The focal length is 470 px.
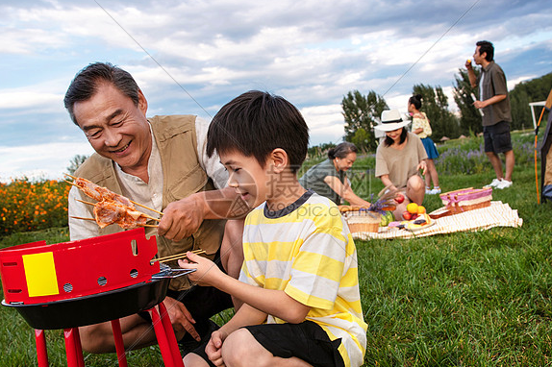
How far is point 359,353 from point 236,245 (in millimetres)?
812

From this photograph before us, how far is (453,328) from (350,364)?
3.13 ft

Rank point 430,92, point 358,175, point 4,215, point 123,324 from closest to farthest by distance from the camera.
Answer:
point 123,324 < point 4,215 < point 358,175 < point 430,92

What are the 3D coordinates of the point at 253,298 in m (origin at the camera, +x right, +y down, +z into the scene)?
(-0.08, 0.39, 1.61)

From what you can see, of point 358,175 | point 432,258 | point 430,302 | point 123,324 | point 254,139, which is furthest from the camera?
point 358,175

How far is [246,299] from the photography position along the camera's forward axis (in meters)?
1.60

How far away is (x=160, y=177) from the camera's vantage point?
90.4 inches

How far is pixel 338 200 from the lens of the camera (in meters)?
5.85

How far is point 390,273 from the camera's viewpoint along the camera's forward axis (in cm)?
322

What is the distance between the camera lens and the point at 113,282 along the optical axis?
4.23ft

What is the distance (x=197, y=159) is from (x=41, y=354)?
46.1 inches

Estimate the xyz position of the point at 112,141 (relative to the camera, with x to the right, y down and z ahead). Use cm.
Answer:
(-69, -18, 202)

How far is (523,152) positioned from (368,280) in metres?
7.64

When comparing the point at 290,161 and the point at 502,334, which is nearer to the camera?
the point at 290,161

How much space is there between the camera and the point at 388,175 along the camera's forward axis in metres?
6.00

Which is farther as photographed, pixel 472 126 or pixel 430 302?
pixel 472 126

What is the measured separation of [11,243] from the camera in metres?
6.06

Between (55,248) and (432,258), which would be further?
(432,258)

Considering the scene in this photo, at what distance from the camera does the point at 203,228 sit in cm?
231

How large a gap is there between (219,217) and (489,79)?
18.8 ft

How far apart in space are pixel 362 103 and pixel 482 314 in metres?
5.60

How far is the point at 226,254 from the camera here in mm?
2291

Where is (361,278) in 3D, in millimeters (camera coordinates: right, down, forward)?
(592, 659, 3272)
